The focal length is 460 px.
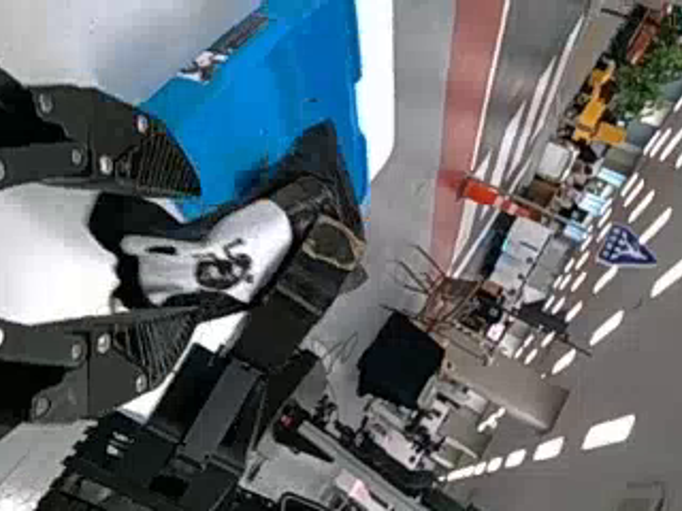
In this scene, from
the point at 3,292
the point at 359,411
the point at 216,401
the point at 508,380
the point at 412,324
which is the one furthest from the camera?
the point at 508,380

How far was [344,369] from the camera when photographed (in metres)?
4.467

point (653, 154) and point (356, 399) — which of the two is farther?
point (653, 154)

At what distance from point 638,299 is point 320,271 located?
682.8 centimetres

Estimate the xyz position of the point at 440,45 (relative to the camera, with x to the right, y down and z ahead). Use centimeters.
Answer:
(60.0, -127.4, 277.3)

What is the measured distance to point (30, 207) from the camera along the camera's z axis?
330 mm

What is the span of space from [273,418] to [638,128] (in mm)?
9326

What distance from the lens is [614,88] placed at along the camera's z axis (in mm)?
8581

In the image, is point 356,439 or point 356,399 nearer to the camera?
point 356,439

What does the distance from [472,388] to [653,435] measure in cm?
318.9

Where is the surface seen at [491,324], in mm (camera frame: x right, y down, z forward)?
(2580, 1193, 7892)

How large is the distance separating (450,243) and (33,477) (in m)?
4.959

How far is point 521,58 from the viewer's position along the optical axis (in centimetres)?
438.4

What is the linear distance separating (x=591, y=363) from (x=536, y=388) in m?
0.911

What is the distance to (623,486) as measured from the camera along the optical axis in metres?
3.853

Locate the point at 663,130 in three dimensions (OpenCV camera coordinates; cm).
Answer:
(603.3, -233.4, 846.8)

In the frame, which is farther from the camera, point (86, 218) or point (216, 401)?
point (86, 218)

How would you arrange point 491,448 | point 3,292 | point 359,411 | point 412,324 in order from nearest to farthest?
point 3,292 < point 412,324 < point 359,411 < point 491,448

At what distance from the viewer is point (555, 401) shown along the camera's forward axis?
21.916 feet

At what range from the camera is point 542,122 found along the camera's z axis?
7045 millimetres

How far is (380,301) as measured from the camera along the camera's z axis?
4456 mm

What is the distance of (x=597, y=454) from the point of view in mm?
4643

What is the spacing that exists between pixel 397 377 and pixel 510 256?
452.5 cm
